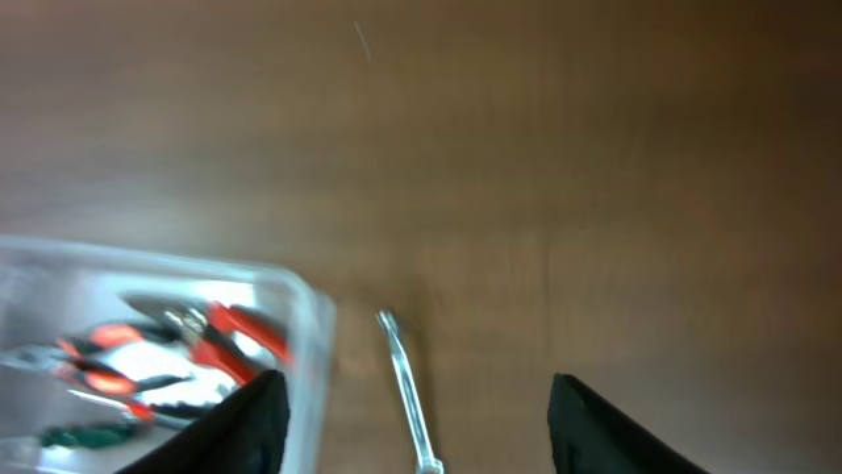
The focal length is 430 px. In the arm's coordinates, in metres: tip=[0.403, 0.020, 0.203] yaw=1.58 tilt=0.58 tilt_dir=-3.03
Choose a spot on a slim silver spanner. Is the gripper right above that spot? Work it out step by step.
Slim silver spanner: at (404, 379)
Going straight down, the gripper lands at: (438, 327)
Error right in the picture ~ -0.024 m
Error up in the picture ~ -0.038 m
Picture right, in the arm's axes = (cos(yaw), sin(yaw)) = (cos(1.58), sin(1.58)) = (-0.009, 1.000)
Picture up, in the arm's axes = (-sin(yaw), cos(yaw)) = (-1.000, -0.009)
Move = error right * picture right + error up * picture up = -0.024 * (-0.009, 1.000) + (-0.038) * (-1.000, -0.009) = (0.038, -0.024) m
Target = tip + move = (0.403, 0.020) + (0.038, -0.024) = (0.441, -0.004) m
Distance to move = sqrt(0.038**2 + (-0.024)**2) = 0.045 m
Lined up (within 0.02 m)? 0.045 >= 0.02, so no
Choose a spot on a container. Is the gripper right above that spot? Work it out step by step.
Container: at (66, 278)
Going straight down, the gripper lands at: (438, 327)
Error right in the picture ~ -0.305 m
Error up in the picture ~ 0.034 m
Picture right, in the arm's axes = (cos(yaw), sin(yaw)) = (cos(1.58), sin(1.58)) = (-0.009, 1.000)
Picture up, in the arm's axes = (-sin(yaw), cos(yaw)) = (-1.000, -0.009)
Move = error right * picture right + error up * picture up = -0.305 * (-0.009, 1.000) + 0.034 * (-1.000, -0.009) = (-0.031, -0.305) m
Target = tip + move = (0.403, 0.020) + (-0.031, -0.305) = (0.372, -0.285) m
Distance to move = sqrt((-0.031)**2 + (-0.305)**2) = 0.307 m
Lined up (within 0.02 m)? 0.307 >= 0.02, so no
